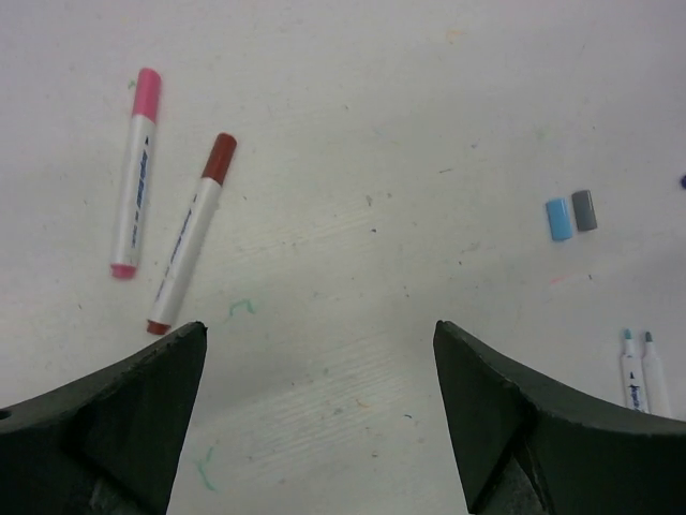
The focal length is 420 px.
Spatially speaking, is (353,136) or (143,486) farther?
(353,136)

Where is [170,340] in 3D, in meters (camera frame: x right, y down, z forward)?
(-0.051, 0.023, 0.119)

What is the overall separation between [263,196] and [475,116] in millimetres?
170

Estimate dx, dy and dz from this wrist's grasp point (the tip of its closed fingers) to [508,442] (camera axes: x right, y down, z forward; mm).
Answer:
(42, 14, -61)

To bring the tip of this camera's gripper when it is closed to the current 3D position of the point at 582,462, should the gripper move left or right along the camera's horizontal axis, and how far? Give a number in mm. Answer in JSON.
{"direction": "right", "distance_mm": 43}

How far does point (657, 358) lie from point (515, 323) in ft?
0.442

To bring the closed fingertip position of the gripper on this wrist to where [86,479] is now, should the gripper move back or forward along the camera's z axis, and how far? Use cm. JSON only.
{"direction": "back", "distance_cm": 7.2}

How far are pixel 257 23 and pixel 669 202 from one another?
0.359 m

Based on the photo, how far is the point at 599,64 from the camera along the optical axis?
13.85 inches

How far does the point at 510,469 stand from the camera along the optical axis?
8.7 centimetres

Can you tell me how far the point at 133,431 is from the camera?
0.306ft

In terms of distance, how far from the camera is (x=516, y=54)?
1.076 feet

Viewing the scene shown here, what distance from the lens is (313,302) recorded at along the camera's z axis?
0.850 ft

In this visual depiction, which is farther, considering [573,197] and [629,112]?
[629,112]

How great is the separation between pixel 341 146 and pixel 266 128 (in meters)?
0.050

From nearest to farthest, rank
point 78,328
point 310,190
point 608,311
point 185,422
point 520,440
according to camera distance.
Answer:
point 520,440
point 185,422
point 78,328
point 310,190
point 608,311

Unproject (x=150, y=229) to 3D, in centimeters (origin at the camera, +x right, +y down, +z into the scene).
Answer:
(-11.4, -1.8, 23.9)

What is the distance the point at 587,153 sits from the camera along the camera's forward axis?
0.335 m

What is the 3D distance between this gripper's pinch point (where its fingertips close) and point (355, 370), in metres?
0.122

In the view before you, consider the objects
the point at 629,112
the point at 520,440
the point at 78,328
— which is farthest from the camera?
the point at 629,112

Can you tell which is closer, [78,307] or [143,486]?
[143,486]

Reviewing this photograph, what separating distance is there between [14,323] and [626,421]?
0.265 metres

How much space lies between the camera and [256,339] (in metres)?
0.247

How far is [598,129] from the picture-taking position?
0.342 metres

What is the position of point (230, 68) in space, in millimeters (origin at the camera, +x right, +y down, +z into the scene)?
(-75, -122, 264)

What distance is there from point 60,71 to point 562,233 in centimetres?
34.3

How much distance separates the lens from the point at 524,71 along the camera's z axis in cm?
32.8
